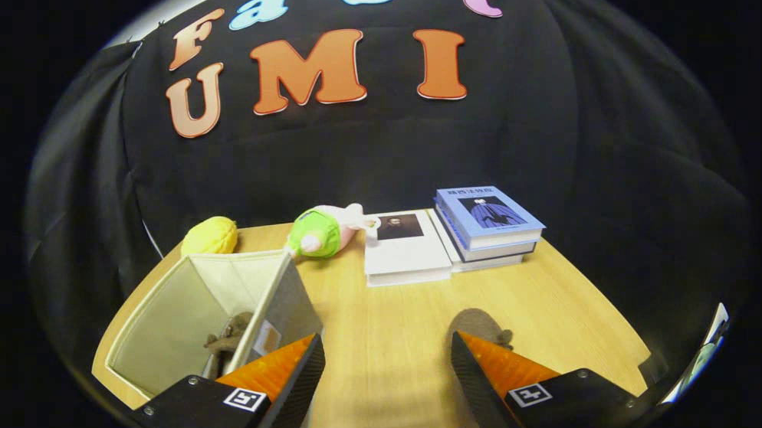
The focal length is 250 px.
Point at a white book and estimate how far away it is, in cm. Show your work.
Location: (405, 257)
Edges: (364, 251), (441, 243)
Apparent size = √((441 - 364)² + (251 - 243)²) = 77 px
True size ≈ 15.8 cm
Depth = focal length × true size / apparent size = 250 × 15.8 / 77 = 51.3 cm
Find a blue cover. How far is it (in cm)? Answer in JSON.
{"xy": [484, 214], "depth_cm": 46.9}
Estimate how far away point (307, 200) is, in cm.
79.6
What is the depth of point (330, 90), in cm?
61.0
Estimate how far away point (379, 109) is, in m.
0.655
